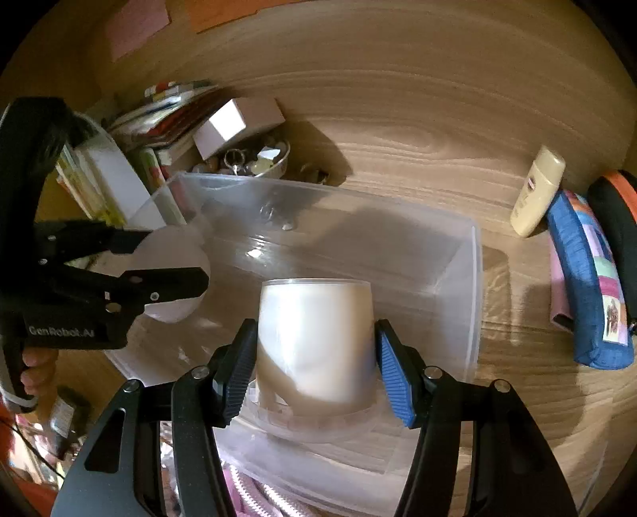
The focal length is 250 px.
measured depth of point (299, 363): 8 centimeters
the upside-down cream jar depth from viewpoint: 8 centimeters
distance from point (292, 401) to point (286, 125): 27 centimeters
